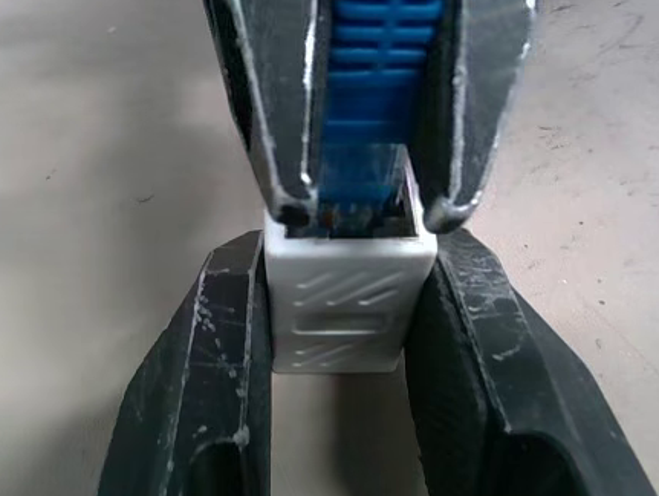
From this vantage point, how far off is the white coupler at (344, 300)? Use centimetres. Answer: 8.2
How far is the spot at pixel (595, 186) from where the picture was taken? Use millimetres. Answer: 115
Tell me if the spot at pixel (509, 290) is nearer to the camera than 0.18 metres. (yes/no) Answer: Yes
